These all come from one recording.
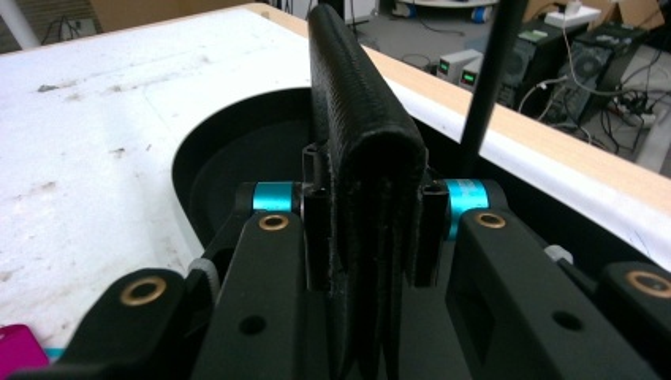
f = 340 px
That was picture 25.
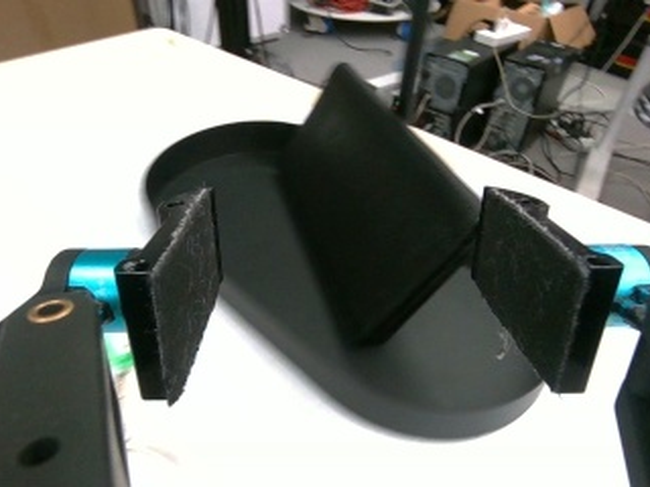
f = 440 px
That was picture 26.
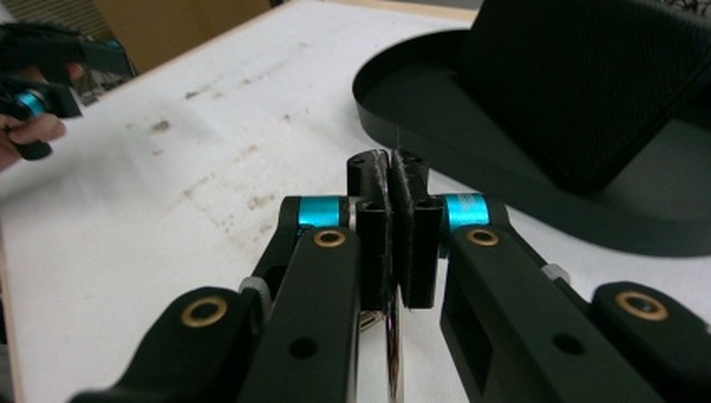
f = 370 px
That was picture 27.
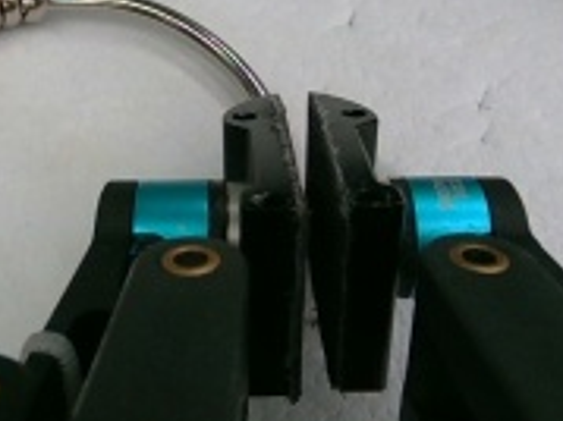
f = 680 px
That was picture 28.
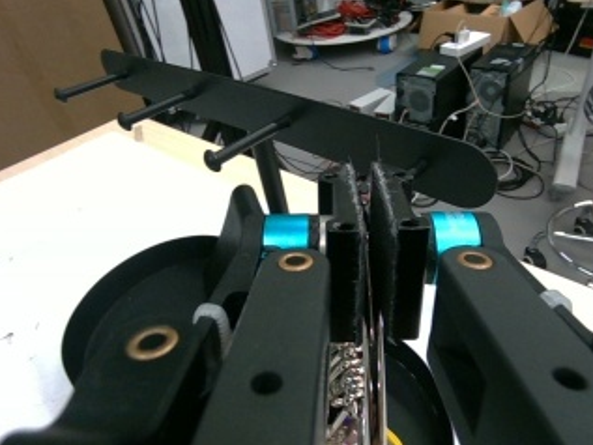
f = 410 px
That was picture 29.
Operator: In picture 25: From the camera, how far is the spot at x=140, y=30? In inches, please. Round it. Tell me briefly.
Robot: Depth: 19 inches.
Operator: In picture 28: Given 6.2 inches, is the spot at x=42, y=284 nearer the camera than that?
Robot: Yes
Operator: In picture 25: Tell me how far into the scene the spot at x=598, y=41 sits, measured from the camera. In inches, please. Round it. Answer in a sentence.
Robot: It's 50 inches away.
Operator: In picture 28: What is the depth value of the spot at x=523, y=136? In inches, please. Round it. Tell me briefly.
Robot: About 5 inches.
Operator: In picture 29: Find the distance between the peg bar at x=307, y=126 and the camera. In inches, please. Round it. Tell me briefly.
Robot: 7 inches, roughly.
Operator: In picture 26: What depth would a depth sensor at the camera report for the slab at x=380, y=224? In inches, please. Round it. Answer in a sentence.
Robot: The depth is 9 inches.
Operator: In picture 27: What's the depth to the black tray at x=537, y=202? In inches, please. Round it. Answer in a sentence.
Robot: That's 8 inches.
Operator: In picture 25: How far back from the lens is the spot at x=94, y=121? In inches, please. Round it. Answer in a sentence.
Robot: It's 12 inches away.
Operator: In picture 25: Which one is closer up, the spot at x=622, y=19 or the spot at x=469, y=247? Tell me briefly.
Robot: Going with the spot at x=469, y=247.
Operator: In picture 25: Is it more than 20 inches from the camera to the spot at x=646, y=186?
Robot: No
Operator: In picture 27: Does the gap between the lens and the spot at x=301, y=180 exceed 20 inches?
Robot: No
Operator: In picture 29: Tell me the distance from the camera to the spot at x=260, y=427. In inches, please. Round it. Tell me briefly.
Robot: 2 inches.
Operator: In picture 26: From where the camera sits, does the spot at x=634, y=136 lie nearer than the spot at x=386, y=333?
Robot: No
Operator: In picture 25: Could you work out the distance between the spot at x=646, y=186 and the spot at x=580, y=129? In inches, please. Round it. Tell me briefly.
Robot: About 55 inches, straight-line.
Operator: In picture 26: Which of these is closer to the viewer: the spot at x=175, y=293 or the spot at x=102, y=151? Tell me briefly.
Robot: The spot at x=175, y=293, it seems.
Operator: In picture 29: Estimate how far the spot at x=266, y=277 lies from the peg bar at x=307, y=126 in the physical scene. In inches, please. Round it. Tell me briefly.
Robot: 4 inches or so.
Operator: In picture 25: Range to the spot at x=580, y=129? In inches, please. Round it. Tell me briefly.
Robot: 55 inches.
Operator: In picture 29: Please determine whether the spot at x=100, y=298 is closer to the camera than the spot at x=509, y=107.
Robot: Yes
